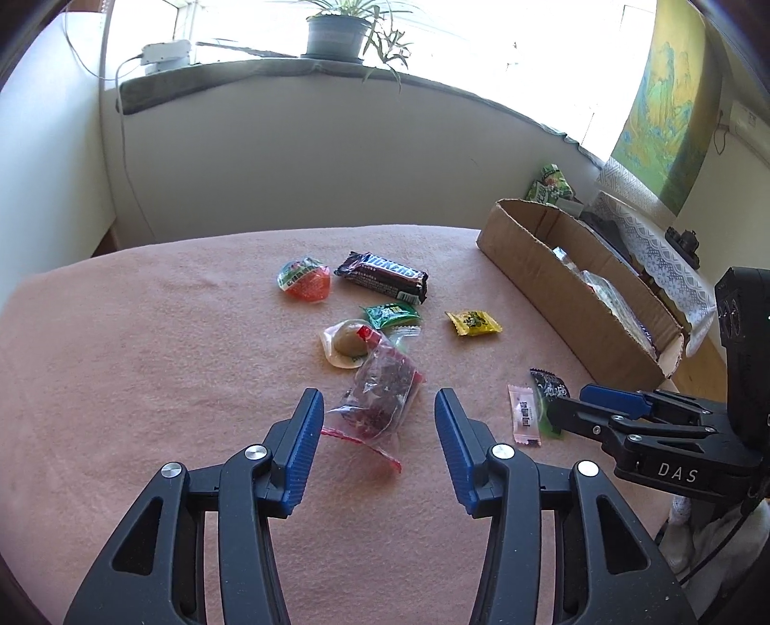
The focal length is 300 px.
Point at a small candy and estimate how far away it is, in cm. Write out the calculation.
Position in the image: (397, 313)
Edges: (368, 318), (416, 311)
Apparent span = sqrt((416 - 368)^2 + (318 - 311)^2) = 49 px
True span: about 3.8 cm
Depth = focal length * true span / apparent span = 300 * 3.8 / 49 = 23.3 cm
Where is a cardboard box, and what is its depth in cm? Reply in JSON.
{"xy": [519, 235], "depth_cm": 25.8}
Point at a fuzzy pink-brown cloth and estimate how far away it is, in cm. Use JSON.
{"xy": [140, 359], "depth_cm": 15.2}
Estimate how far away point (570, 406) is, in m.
0.14
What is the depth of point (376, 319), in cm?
21.5
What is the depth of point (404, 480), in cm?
14.4
